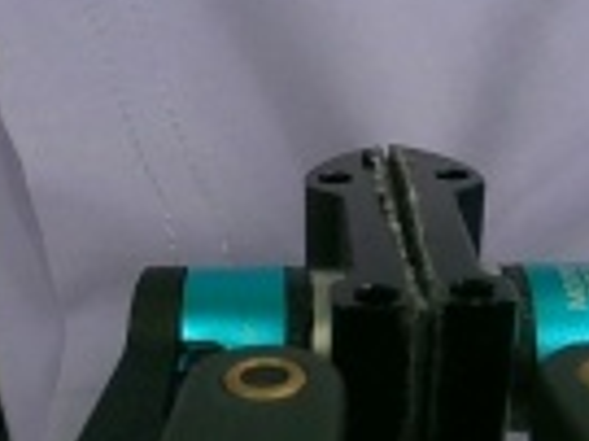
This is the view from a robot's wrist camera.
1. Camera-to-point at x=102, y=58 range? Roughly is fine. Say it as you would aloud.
Fourteen centimetres.
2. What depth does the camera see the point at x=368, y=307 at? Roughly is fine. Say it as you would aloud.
Eight centimetres.
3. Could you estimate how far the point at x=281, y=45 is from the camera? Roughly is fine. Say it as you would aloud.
Fourteen centimetres.
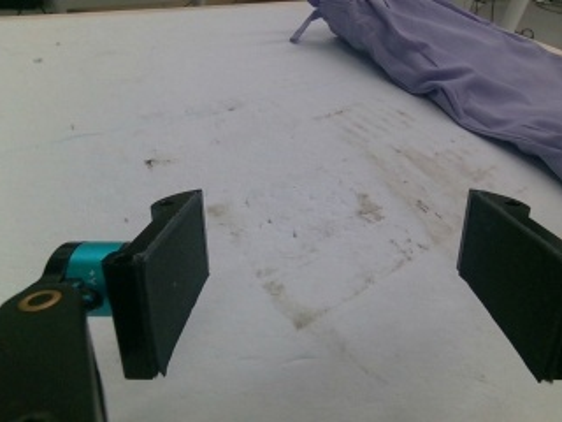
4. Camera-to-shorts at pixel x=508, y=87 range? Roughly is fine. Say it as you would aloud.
Twenty-nine centimetres.
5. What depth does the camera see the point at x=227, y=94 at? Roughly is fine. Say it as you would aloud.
Twenty-seven centimetres.
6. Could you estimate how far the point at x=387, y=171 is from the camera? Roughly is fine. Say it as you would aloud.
Twenty-two centimetres.
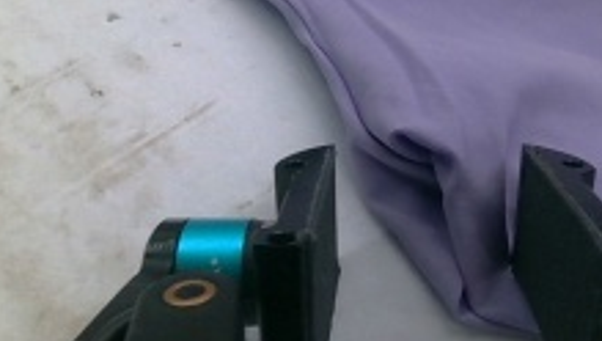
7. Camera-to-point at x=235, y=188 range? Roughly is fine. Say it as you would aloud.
Twelve centimetres.
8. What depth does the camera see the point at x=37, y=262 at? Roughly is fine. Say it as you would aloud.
Eleven centimetres.
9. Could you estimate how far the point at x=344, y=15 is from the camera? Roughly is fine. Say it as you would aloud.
Twelve centimetres.
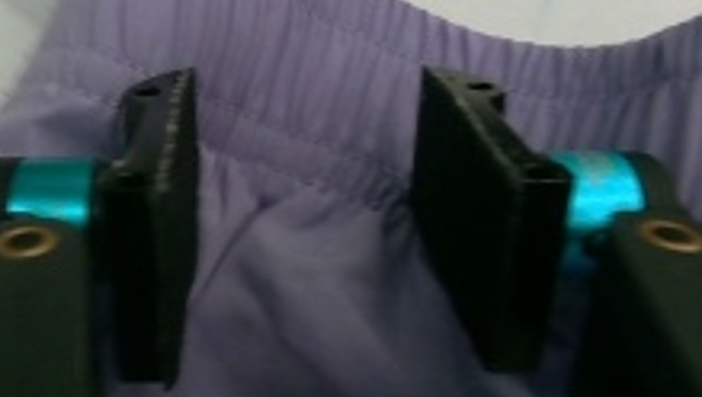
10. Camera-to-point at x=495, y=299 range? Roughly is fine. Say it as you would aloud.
Nine centimetres.
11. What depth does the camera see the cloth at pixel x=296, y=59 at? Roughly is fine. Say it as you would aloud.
Twelve centimetres.
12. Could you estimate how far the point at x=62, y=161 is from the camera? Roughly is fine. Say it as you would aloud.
Eight centimetres.
